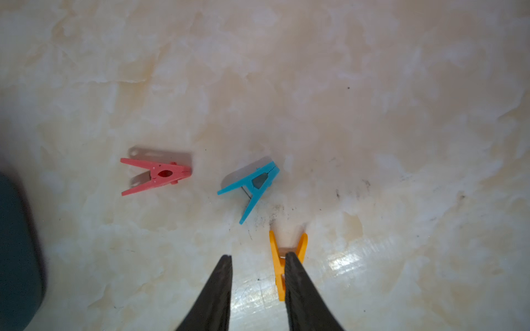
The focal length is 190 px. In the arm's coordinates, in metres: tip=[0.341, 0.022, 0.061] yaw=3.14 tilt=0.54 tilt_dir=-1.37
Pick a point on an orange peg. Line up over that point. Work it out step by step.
Orange peg: pixel (275, 258)
Spot straight below the gripper: (268, 234)
Error right in the picture ≈ 0.006 m
Error up in the picture ≈ -0.016 m
Picture right, in the arm's axes = (cos(yaw), sin(yaw)) = (cos(3.14), sin(3.14)) = (-1.000, 0.002)
Picture up, in the arm's axes = (-sin(yaw), cos(yaw)) = (-0.002, -1.000)
Move = error right × picture right + error up × picture up = 0.006 × (-1.000, 0.002) + (-0.016) × (-0.002, -1.000) = (-0.006, 0.016) m
New position = tip + move = (0.341, 0.022) + (-0.006, 0.016) = (0.335, 0.038) m
Distance to move = √((-0.006)² + 0.016²) = 0.017 m
Lined up to begin with (within 0.02 m)? 0.017 < 0.02, so yes
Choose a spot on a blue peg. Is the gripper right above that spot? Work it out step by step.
Blue peg: pixel (269, 172)
Spot straight below the gripper: (268, 234)
Error right in the picture ≈ 0.001 m
Error up in the picture ≈ 0.046 m
Picture right, in the arm's axes = (cos(yaw), sin(yaw)) = (cos(3.14), sin(3.14)) = (-1.000, 0.002)
Picture up, in the arm's axes = (-sin(yaw), cos(yaw)) = (-0.002, -1.000)
Move = error right × picture right + error up × picture up = 0.001 × (-1.000, 0.002) + 0.046 × (-0.002, -1.000) = (-0.001, -0.046) m
New position = tip + move = (0.341, 0.022) + (-0.001, -0.046) = (0.340, -0.024) m
Distance to move = √((-0.001)² + (-0.046)²) = 0.046 m
Lined up (within 0.02 m)? 0.046 ≥ 0.02, so no
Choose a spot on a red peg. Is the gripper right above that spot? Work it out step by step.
Red peg: pixel (178, 173)
Spot straight below the gripper: (268, 234)
Error right in the picture ≈ -0.070 m
Error up in the picture ≈ 0.045 m
Picture right, in the arm's axes = (cos(yaw), sin(yaw)) = (cos(3.14), sin(3.14)) = (-1.000, 0.002)
Picture up, in the arm's axes = (-sin(yaw), cos(yaw)) = (-0.002, -1.000)
Move = error right × picture right + error up × picture up = -0.070 × (-1.000, 0.002) + 0.045 × (-0.002, -1.000) = (0.070, -0.045) m
New position = tip + move = (0.341, 0.022) + (0.070, -0.045) = (0.411, -0.023) m
Distance to move = √(0.070² + (-0.045)²) = 0.083 m
Lined up (within 0.02 m)? 0.083 ≥ 0.02, so no
